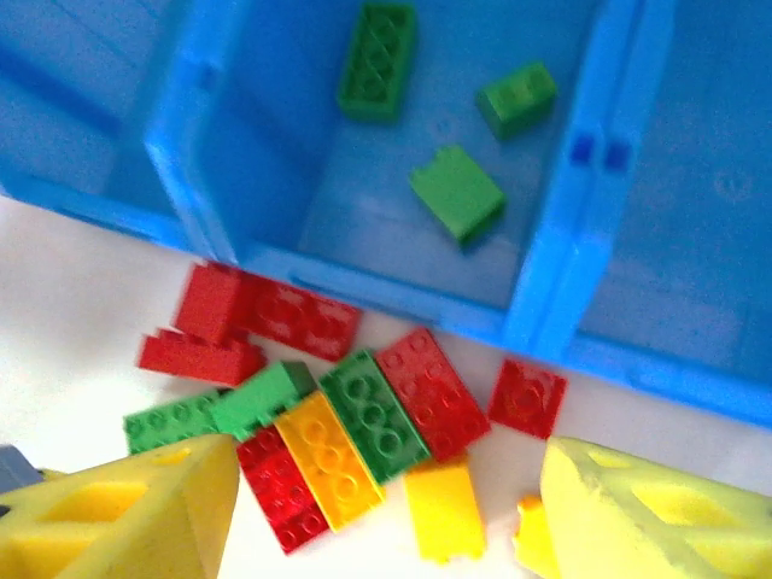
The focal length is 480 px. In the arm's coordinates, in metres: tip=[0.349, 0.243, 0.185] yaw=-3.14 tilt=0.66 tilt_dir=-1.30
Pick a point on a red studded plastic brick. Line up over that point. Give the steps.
Red studded plastic brick: pixel (443, 410)
Going straight down, the gripper lands at: (448, 406)
Offset right in the image ≈ -0.003 m
Offset up in the image ≈ -0.003 m
Image right, in the arm's axes = (cos(yaw), sin(yaw)) = (cos(-3.14), sin(-3.14)) = (-1.000, -0.002)
Image up, in the arm's axes = (-sin(yaw), cos(yaw)) = (0.002, -1.000)
Move = offset right × image right + offset up × image up = -0.003 × (-1.000, -0.002) + (-0.003) × (0.002, -1.000) = (0.003, 0.003) m
New position = tip + move = (0.349, 0.243) + (0.003, 0.003) = (0.352, 0.246) m
Distance to move = √(0.003² + 0.003²) = 0.004 m
Lined up before moving (within 0.02 m)? 0.004 < 0.02, so yes
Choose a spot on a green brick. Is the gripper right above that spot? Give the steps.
Green brick: pixel (368, 409)
Going straight down, the gripper lands at: (448, 406)
Offset right in the image ≈ -0.041 m
Offset up in the image ≈ -0.003 m
Image right, in the arm's axes = (cos(yaw), sin(yaw)) = (cos(-3.14), sin(-3.14)) = (-1.000, -0.002)
Image up, in the arm's axes = (-sin(yaw), cos(yaw)) = (0.002, -1.000)
Move = offset right × image right + offset up × image up = -0.041 × (-1.000, -0.002) + (-0.003) × (0.002, -1.000) = (0.041, 0.003) m
New position = tip + move = (0.349, 0.243) + (0.041, 0.003) = (0.390, 0.246) m
Distance to move = √(0.041² + 0.003²) = 0.041 m
Lined up (within 0.02 m)? 0.041 ≥ 0.02, so no
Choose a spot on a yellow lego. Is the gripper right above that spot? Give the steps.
Yellow lego: pixel (339, 479)
Going straight down, the gripper lands at: (448, 406)
Offset right in the image ≈ -0.056 m
Offset up in the image ≈ -0.039 m
Image right, in the arm's axes = (cos(yaw), sin(yaw)) = (cos(-3.14), sin(-3.14)) = (-1.000, -0.002)
Image up, in the arm's axes = (-sin(yaw), cos(yaw)) = (0.002, -1.000)
Move = offset right × image right + offset up × image up = -0.056 × (-1.000, -0.002) + (-0.039) × (0.002, -1.000) = (0.056, 0.039) m
New position = tip + move = (0.349, 0.243) + (0.056, 0.039) = (0.405, 0.282) m
Distance to move = √(0.056² + 0.039²) = 0.068 m
Lined up (within 0.02 m)? 0.068 ≥ 0.02, so no
